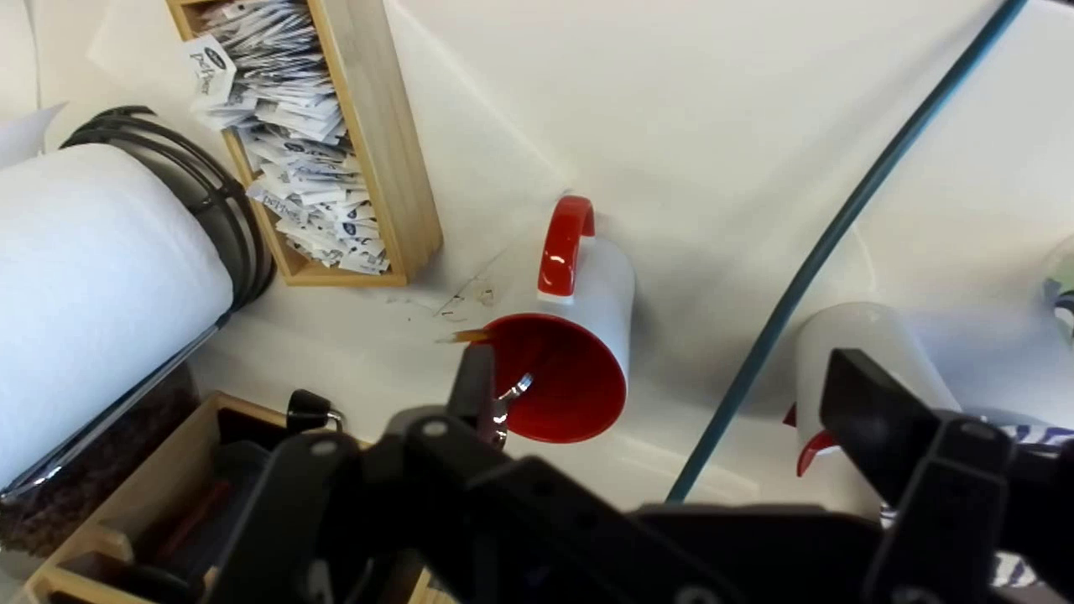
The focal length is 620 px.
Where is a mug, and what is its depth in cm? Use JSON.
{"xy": [560, 341], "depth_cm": 35.5}
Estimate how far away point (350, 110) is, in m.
0.325
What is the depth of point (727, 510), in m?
0.097
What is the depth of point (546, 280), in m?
0.311
